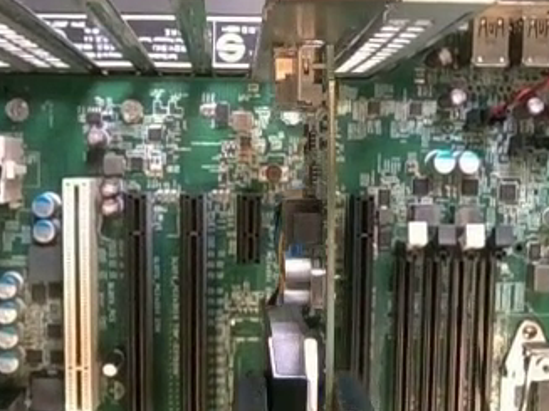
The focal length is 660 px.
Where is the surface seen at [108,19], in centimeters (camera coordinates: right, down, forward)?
(-4.0, -4.5, 15.7)

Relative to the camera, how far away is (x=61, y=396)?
239 millimetres

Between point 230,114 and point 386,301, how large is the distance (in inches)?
3.59

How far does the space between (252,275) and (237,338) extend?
24 millimetres

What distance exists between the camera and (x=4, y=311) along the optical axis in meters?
0.234

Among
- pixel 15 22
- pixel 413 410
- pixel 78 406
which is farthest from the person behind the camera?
pixel 413 410

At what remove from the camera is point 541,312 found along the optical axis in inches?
10.06

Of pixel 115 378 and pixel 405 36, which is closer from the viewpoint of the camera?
pixel 405 36

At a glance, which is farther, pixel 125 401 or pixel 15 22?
pixel 125 401

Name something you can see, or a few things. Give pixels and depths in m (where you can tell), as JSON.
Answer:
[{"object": "gpu", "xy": [291, 351]}, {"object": "green motherboard", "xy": [499, 170], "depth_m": 0.252}]

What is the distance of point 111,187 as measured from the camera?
23.5cm

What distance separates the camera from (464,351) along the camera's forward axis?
252 mm

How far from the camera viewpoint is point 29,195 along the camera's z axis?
0.239 m

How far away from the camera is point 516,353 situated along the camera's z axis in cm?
25.5

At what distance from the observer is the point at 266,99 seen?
0.805 feet

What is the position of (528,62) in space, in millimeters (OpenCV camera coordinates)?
(89, -50, 235)

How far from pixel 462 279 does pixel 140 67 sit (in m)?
0.141

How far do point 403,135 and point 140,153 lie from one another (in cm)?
9.8
